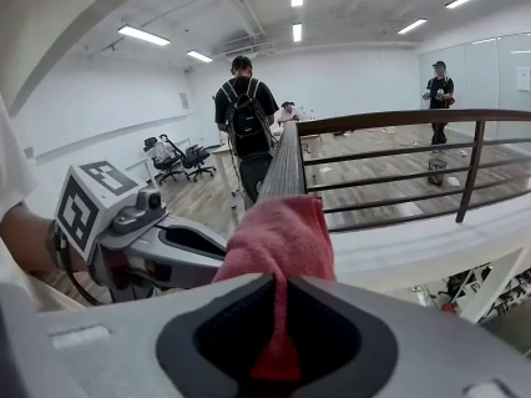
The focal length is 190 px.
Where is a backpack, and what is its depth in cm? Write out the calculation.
Pixel: (246, 122)
Edges: (240, 95), (254, 154)
Size in the image = sqrt((254 - 240)^2 + (154 - 95)^2) = 61 px
Physical size: about 43.8 cm
Depth = focal length * physical size / size in the image = 190 * 43.8 / 61 = 136.4 cm
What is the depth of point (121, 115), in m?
3.156
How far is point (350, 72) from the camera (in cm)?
509.2
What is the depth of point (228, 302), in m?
0.071
